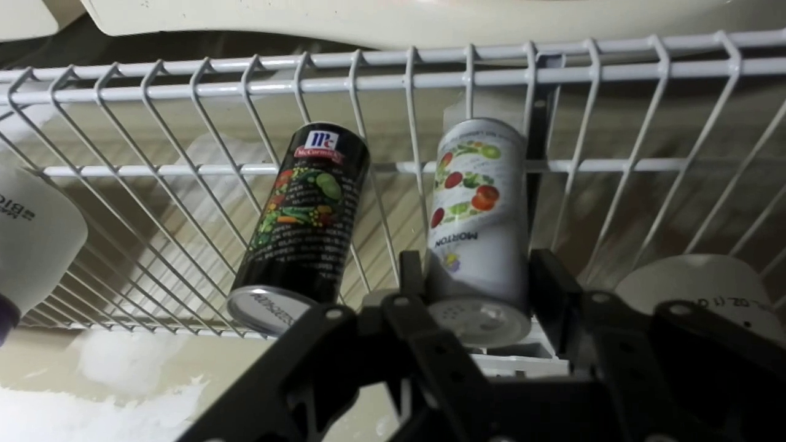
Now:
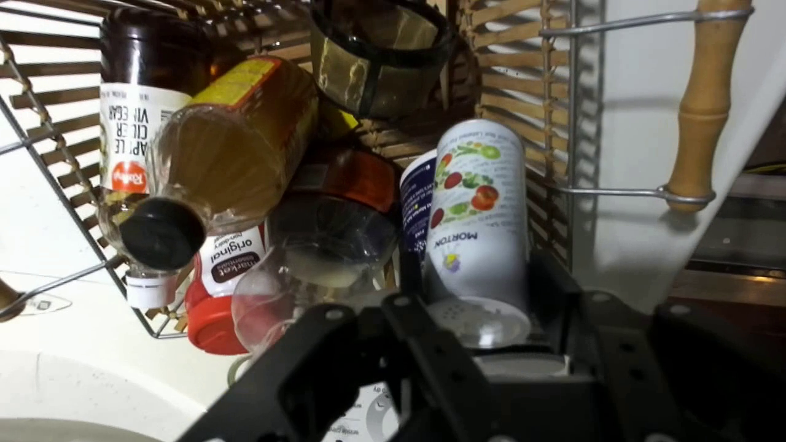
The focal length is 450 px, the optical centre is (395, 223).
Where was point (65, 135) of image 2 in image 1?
out of view
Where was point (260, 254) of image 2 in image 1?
out of view
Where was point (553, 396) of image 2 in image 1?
on the gripper
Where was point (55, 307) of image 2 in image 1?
out of view
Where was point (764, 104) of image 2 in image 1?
out of view
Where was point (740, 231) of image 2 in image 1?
out of view
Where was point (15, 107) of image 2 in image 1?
out of view
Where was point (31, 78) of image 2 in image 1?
out of view
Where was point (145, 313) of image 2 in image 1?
out of view
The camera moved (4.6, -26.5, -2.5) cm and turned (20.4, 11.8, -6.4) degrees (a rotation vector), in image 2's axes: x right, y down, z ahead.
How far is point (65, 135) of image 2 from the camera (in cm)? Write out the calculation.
In image 1: out of view, so can't triangulate
Depth ≈ 29.6 cm
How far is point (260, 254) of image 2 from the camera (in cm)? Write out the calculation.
In image 1: out of view, so can't triangulate
Depth ≈ 31.2 cm
